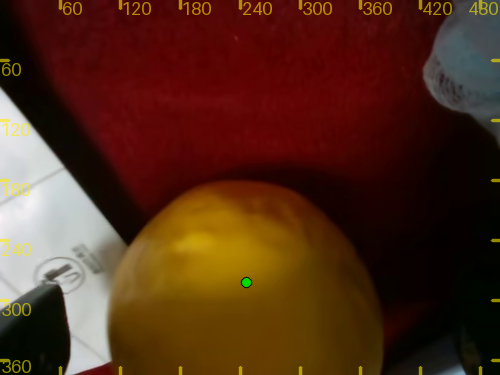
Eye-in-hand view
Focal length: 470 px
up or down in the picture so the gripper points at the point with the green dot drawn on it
up
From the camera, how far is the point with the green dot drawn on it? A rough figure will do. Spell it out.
ninety-eight millimetres
